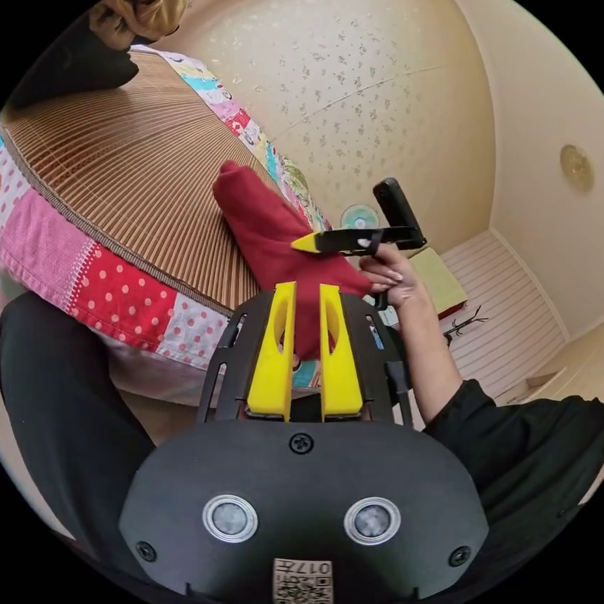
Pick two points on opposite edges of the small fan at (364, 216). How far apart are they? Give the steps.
Real span ≈ 40.4 cm
Endpoints: (341, 216), (378, 216)
Span in pixels = 378 - 341 = 37 px
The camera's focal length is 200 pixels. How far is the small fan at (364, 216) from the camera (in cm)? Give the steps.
Depth = focal length × real span / span in pixels = 200 × 40.4 / 37 = 218.4 cm
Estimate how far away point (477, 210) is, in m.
2.429
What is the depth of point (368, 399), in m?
0.064
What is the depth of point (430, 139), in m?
1.605
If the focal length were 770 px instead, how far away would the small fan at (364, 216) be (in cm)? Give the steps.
Depth = focal length × real span / span in pixels = 770 × 40.4 / 37 = 840.8 cm
